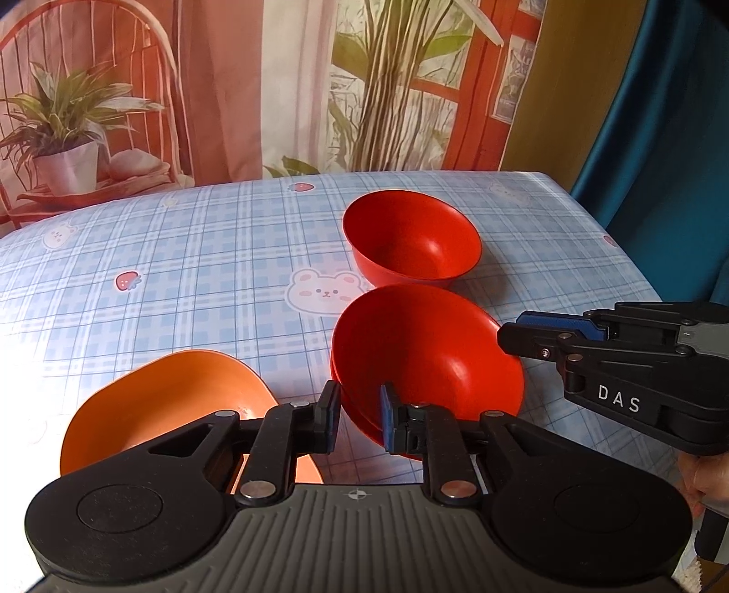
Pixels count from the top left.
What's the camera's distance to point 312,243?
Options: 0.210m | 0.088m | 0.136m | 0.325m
0.325m

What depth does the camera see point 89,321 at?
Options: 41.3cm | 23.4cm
23.4cm

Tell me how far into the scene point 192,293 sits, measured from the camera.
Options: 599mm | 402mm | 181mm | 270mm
270mm

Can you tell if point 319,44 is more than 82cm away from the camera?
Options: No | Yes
No

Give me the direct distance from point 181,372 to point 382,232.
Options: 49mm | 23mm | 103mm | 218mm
218mm

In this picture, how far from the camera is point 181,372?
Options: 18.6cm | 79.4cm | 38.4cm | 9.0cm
18.6cm

